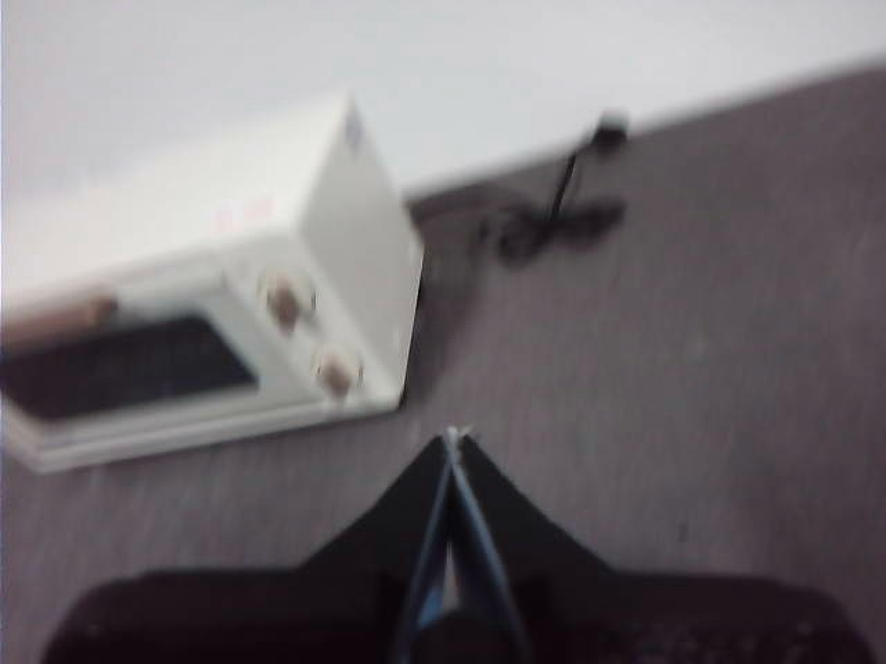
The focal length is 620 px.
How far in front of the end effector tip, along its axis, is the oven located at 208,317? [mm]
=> It's 287 mm.
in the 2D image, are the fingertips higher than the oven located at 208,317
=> No.
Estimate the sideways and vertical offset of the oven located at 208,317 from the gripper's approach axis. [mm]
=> You'd move 167 mm left and 75 mm down.
